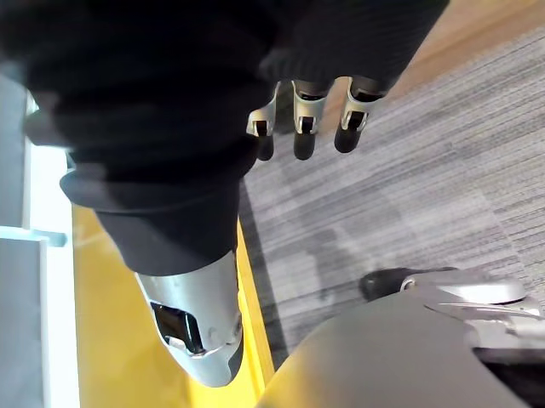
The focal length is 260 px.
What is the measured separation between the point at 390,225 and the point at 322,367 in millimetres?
541

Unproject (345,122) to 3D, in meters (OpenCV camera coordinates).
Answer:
(0.049, -0.056, 0.159)

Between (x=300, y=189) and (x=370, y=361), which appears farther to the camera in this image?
(x=300, y=189)

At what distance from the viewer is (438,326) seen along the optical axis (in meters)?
0.090

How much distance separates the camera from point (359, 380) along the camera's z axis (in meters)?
0.068

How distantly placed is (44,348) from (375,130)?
1027 mm

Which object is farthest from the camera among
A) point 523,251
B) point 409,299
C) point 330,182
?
point 330,182

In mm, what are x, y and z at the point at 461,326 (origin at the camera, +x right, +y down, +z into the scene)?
(67, 39, 87)

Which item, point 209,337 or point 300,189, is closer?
point 209,337

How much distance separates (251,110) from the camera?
0.061 m

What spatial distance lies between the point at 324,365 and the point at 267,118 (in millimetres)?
118

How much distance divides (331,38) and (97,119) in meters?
0.054

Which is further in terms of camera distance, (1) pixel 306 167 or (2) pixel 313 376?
(1) pixel 306 167

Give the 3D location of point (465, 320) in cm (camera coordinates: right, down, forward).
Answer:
(7.1, 3.9, 9.2)

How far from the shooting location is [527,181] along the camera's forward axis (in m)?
0.471

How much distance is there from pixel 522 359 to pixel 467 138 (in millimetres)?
594

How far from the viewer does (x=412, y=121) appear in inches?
22.67

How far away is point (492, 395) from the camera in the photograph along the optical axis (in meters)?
0.060

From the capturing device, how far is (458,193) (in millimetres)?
513

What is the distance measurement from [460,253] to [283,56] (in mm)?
578

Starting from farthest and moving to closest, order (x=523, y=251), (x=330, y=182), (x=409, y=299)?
(x=330, y=182) → (x=523, y=251) → (x=409, y=299)

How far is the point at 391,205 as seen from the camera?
560mm

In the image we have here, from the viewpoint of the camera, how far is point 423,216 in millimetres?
530
